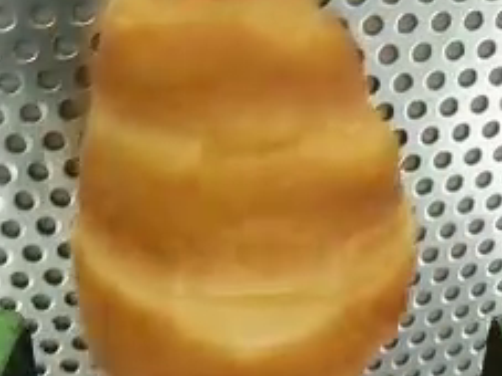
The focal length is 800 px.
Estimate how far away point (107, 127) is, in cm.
13.5
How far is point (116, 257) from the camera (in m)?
0.136
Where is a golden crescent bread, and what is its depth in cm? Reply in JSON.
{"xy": [239, 202], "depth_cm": 13.1}
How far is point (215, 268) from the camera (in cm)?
13.1
